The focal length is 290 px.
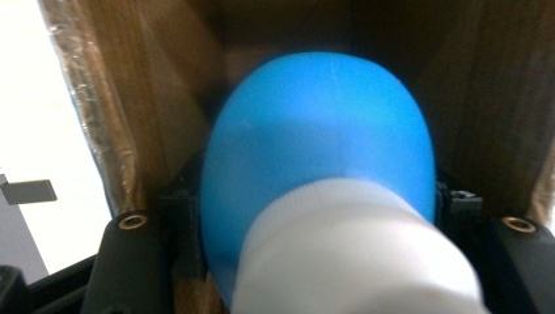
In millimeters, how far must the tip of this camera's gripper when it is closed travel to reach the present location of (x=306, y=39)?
126

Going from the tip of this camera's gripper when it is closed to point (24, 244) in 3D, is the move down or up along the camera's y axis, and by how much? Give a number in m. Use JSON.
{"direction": "down", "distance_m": 0.079}

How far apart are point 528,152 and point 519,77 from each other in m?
0.019

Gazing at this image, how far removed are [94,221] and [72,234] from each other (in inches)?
1.19

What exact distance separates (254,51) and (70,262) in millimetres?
282

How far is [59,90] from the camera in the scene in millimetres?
226

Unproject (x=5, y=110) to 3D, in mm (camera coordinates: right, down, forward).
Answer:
(-225, -39, 234)

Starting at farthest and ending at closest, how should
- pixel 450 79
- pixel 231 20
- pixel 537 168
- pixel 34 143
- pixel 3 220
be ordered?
pixel 3 220, pixel 34 143, pixel 231 20, pixel 450 79, pixel 537 168

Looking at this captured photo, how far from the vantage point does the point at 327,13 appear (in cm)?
19.5

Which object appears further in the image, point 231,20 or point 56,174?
point 56,174

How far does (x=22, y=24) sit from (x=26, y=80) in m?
0.042

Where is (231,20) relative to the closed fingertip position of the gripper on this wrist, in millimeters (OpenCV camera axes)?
(-42, -101, 80)

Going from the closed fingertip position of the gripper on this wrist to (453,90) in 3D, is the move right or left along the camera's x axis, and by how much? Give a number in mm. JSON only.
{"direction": "right", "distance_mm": 44}

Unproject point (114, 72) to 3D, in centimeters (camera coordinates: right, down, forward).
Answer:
(-3.4, -1.8, 5.9)

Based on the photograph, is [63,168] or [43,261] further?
[43,261]

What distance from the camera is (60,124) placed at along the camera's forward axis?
0.779 feet

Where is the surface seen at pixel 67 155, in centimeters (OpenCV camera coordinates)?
(-18.5, -0.2, 24.7)

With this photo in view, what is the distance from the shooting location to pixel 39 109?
0.233m

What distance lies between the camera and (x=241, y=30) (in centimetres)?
19.7

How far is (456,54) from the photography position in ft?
0.293

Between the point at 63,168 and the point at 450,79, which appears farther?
the point at 63,168

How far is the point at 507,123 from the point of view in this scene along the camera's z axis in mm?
64

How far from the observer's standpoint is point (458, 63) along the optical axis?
0.088 meters

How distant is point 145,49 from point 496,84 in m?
0.092

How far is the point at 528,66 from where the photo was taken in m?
0.065

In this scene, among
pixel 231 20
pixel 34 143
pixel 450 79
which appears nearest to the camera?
pixel 450 79

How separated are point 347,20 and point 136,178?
186mm
